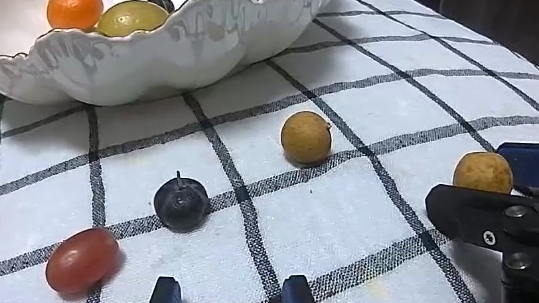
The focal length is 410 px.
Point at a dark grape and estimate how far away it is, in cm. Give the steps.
Location: (180, 203)
Endpoints: (160, 221), (204, 188)
Apparent span = sqrt((204 - 160)^2 + (221 - 188)^2) = 55 px
True span ≈ 2.1 cm
Distance from the camera = focal length * true span / apparent span = 410 * 2.1 / 55 = 15.7 cm
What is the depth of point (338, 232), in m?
0.148
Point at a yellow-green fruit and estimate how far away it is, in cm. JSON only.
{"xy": [130, 18], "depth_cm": 20.0}
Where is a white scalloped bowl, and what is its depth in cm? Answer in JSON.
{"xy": [129, 72], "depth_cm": 17.3}
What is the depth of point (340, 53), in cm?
24.6
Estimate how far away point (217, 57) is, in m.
0.181
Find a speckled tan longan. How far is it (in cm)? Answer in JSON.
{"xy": [482, 173], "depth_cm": 13.6}
